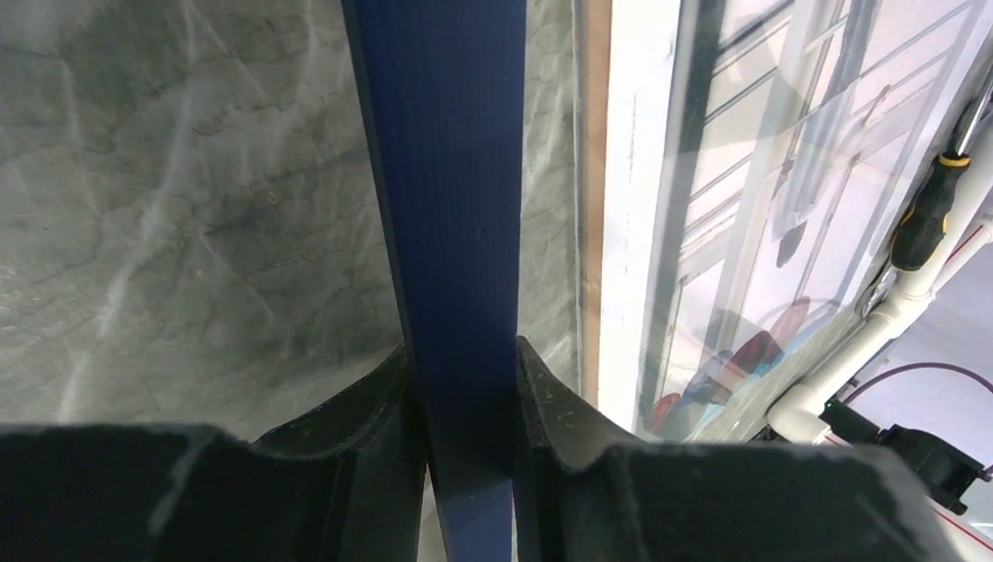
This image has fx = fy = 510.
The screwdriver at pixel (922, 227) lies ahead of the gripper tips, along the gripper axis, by 20.9 cm.
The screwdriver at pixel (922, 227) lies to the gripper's right.
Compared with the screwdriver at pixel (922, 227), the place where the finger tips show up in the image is lower.
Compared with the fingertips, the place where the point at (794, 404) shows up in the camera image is lower.
